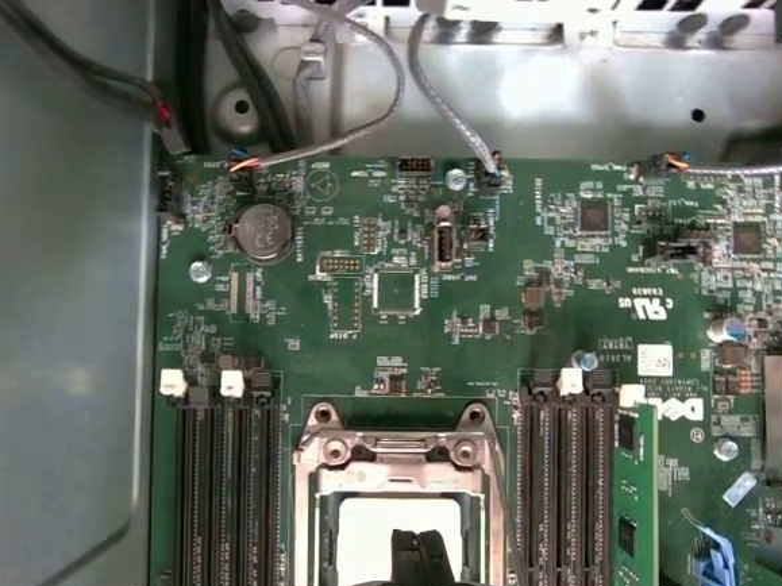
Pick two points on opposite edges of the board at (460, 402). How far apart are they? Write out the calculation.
Actual span: about 22.3 cm
Opposite edges: (155, 402), (761, 402)
Span in pixels = 761 - 155 = 606 px
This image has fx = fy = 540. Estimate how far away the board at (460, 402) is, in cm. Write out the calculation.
Depth = focal length * actual span / span in pixels = 540 * 22.3 / 606 = 19.9 cm
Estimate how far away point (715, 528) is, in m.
0.19
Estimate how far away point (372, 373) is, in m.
0.20
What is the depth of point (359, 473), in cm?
18.7
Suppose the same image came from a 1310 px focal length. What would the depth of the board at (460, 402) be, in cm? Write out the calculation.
Depth = focal length * actual span / span in pixels = 1310 * 22.3 / 606 = 48.2 cm
